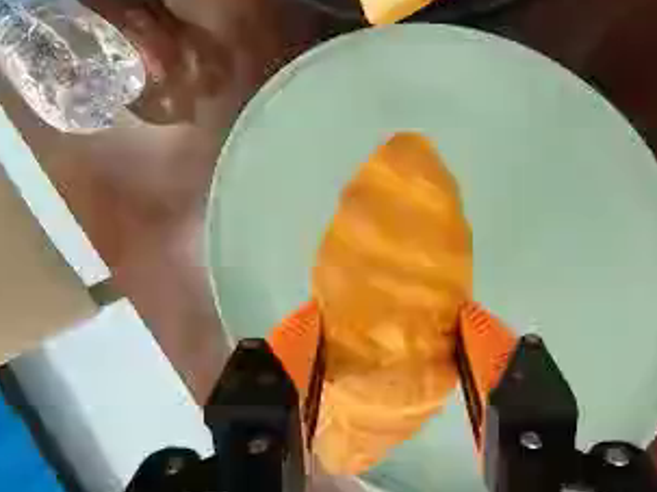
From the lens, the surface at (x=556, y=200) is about 23 centimeters away.
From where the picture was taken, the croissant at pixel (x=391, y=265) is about 17 centimeters away.
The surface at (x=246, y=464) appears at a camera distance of 13 centimeters.
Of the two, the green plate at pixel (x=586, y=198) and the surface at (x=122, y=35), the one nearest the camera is the green plate at pixel (x=586, y=198).
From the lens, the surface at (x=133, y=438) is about 177 centimeters away.
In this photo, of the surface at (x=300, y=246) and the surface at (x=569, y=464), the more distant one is the surface at (x=300, y=246).
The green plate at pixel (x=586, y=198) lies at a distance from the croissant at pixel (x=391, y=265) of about 11 centimeters.
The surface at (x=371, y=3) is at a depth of 21 centimeters.
